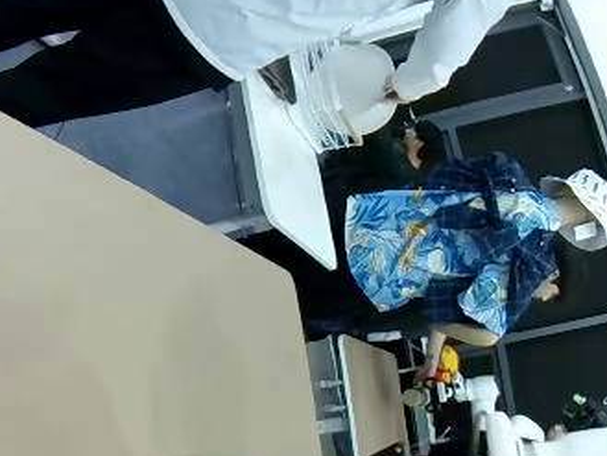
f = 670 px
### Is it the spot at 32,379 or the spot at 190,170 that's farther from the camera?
the spot at 190,170

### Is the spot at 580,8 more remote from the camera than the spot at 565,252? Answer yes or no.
yes

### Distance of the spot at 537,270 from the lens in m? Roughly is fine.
1.9 metres

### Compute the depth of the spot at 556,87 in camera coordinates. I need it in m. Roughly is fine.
4.7 metres

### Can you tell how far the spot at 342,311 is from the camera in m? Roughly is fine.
2.1 metres

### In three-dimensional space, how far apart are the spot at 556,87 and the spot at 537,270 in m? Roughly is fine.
3.3 metres

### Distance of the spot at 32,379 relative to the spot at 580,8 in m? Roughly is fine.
5.0 metres

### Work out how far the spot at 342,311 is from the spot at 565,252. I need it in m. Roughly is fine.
0.7 metres

